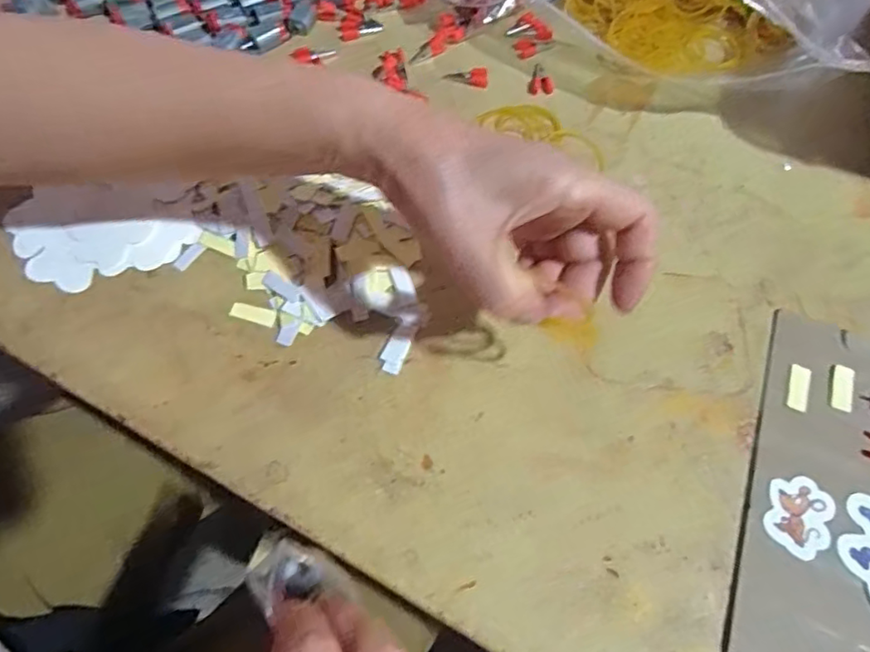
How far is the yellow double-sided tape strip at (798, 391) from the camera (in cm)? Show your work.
Endpoints: (801, 365), (795, 411)
Actual span ≈ 2.7 cm
Span in pixels = sqrt((801 - 795)^2 + (411 - 365)^2) = 46 px
Focal length ≈ 580 px
Distance = focal length * actual span / span in pixels = 580 * 2.7 / 46 = 34.0 cm
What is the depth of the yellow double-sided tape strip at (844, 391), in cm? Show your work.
Endpoints: (843, 365), (841, 411)
Actual span ≈ 2.7 cm
Span in pixels = sqrt((843 - 841)^2 + (411 - 365)^2) = 46 px
Distance = focal length * actual span / span in pixels = 580 * 2.7 / 46 = 34.0 cm
